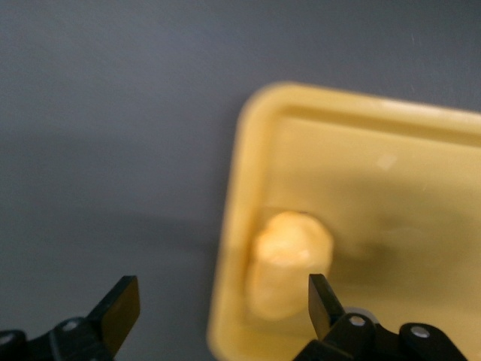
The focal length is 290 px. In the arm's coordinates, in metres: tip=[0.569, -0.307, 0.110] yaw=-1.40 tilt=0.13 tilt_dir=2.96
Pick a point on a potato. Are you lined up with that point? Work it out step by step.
Potato: at (287, 260)
Going straight down, the gripper lands at: (235, 235)
Error right in the picture ~ 0.042 m
Error up in the picture ~ -0.010 m
Picture right, in the arm's axes = (cos(yaw), sin(yaw)) = (cos(-1.40), sin(-1.40)) = (0.170, -0.985)
Picture up, in the arm's axes = (-sin(yaw), cos(yaw)) = (0.985, 0.170)
Move = error right * picture right + error up * picture up = 0.042 * (0.170, -0.985) + (-0.010) * (0.985, 0.170) = (-0.003, -0.043) m
Goal = tip + move = (0.569, -0.307) + (-0.003, -0.043) = (0.566, -0.350) m
Length of the move = sqrt((-0.003)**2 + (-0.043)**2) = 0.043 m
Lined up (within 0.02 m)? 0.043 >= 0.02, so no
